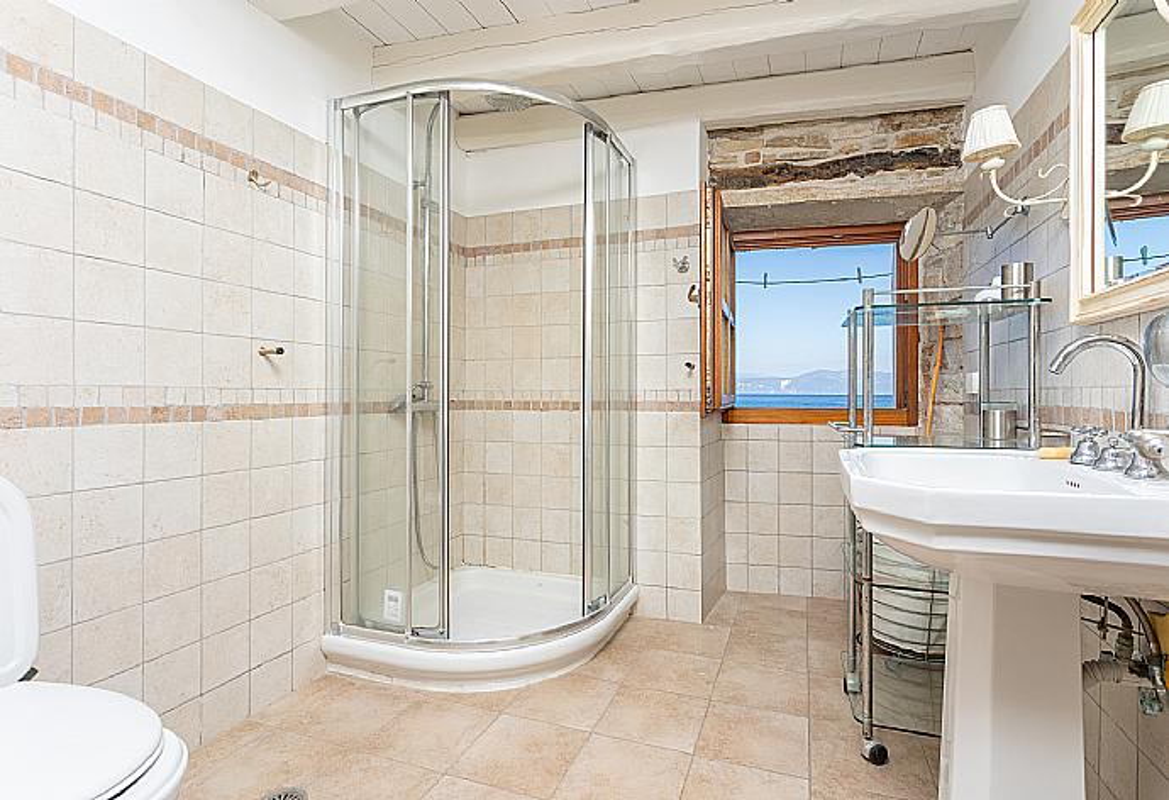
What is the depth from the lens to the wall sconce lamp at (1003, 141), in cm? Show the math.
Edges: (972, 114), (1065, 203)
Real span parallel to the image plane: about 35.1 cm
Apparent span = sqrt((1065 - 972)^2 + (203 - 114)^2) = 129 px
Focal length: about 690 px
Depth = focal length * real span / apparent span = 690 * 35.1 / 129 = 187.7 cm
